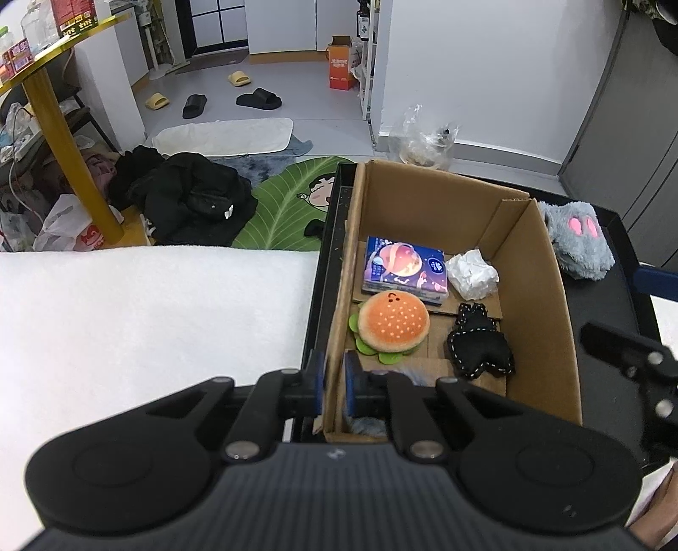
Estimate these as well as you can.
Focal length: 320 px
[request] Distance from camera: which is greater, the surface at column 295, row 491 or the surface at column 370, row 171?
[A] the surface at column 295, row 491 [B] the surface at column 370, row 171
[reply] B
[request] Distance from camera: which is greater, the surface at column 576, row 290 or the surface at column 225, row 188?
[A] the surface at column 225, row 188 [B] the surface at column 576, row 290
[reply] A
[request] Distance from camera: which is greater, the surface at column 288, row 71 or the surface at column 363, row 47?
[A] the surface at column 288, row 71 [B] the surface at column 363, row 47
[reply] A
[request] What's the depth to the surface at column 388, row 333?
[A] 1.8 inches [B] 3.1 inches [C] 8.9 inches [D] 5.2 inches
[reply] C
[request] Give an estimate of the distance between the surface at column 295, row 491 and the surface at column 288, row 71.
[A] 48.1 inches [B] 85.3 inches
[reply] B
